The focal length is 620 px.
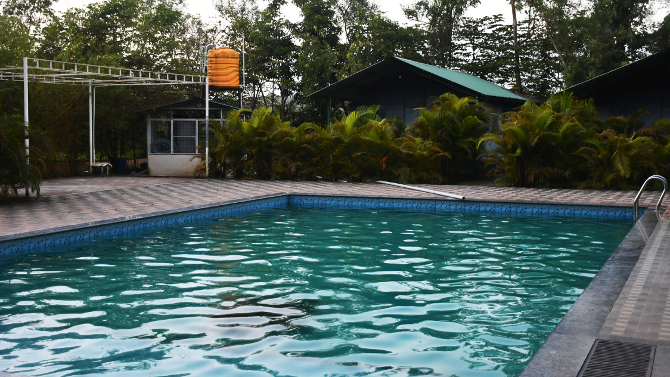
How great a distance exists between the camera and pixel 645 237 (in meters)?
7.18

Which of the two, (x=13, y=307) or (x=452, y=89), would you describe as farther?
(x=452, y=89)

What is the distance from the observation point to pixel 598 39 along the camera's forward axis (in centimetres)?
2717

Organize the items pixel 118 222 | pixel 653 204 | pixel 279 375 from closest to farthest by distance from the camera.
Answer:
pixel 279 375
pixel 118 222
pixel 653 204

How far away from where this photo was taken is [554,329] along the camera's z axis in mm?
3760

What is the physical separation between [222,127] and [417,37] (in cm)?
1854

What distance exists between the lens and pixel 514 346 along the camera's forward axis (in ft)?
13.5

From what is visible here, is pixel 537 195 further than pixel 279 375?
Yes

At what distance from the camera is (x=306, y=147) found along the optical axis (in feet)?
52.9

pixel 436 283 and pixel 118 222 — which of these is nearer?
pixel 436 283

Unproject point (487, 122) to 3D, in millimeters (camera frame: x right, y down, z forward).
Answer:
(3854, -1659, 15639)

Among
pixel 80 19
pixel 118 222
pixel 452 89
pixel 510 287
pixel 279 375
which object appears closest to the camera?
pixel 279 375

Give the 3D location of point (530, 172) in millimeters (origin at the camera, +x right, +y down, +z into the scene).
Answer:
(4474, -362, 14187)

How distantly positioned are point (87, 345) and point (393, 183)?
1126 centimetres

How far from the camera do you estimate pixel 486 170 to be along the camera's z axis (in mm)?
16781

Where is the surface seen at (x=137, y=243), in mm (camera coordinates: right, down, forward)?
(-2526, 706, 7972)

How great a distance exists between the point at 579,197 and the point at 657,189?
10.3ft

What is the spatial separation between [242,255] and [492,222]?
4645 mm

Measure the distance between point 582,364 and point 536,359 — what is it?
0.23m

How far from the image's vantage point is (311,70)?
2795 centimetres

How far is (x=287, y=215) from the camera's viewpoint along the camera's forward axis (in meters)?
11.0

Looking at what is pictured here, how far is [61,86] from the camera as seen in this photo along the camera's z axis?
17173 millimetres

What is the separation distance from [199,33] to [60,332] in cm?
2858
